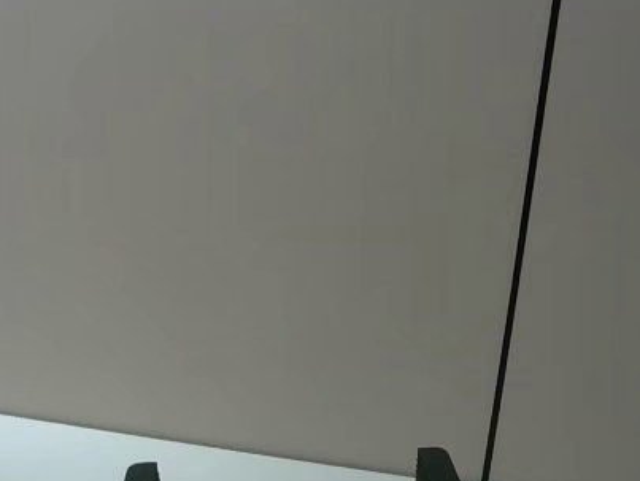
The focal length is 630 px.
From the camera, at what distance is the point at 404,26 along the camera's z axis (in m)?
0.35

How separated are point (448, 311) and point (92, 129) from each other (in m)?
0.25

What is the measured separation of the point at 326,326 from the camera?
0.41m

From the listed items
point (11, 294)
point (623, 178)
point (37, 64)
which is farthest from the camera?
point (11, 294)

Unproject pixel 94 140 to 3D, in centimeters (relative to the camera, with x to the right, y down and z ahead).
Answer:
(-14.4, -6.4, 39.6)

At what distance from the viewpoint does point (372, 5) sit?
0.35 meters

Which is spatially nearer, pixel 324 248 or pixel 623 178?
pixel 623 178

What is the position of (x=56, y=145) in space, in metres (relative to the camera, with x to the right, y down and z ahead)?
(-0.172, -0.062, 0.402)

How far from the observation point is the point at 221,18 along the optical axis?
363 mm

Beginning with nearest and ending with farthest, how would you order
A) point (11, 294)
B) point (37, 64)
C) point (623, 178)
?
point (623, 178) < point (37, 64) < point (11, 294)

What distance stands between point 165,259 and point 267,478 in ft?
0.54

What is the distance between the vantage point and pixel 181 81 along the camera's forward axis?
37.7 cm

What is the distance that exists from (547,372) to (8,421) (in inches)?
15.34

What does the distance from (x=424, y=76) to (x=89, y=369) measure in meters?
0.31

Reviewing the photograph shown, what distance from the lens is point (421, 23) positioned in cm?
34.7

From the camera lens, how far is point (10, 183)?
0.41 metres

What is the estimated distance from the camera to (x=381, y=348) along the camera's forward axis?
40.4 centimetres

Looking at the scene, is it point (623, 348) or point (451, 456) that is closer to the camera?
point (623, 348)

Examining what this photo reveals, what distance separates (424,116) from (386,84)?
2.8 cm

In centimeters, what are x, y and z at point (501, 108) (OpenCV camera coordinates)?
(9.7, -7.1, 35.2)

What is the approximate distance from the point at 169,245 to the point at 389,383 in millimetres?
171

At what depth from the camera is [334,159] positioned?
375mm

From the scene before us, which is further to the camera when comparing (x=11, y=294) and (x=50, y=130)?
(x=11, y=294)
